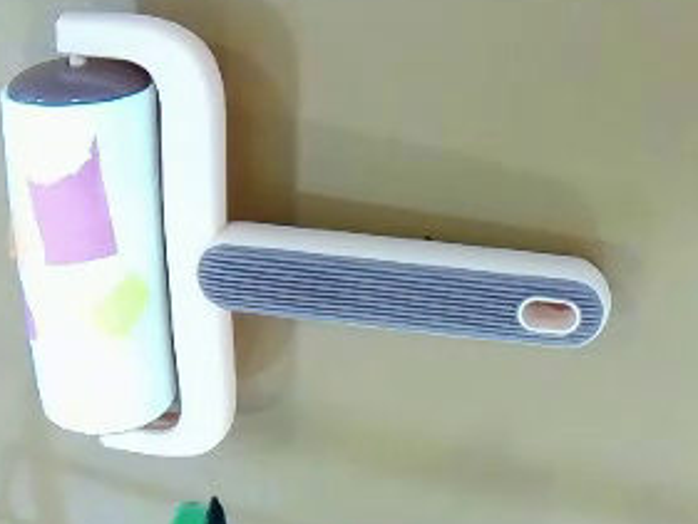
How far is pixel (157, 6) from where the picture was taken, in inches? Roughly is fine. 10 in
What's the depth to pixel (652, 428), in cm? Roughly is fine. 25 cm
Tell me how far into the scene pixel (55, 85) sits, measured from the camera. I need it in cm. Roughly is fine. 23 cm
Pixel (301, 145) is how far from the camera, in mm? 249 mm
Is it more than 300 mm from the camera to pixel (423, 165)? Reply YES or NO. NO
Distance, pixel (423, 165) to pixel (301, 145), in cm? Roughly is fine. 4 cm
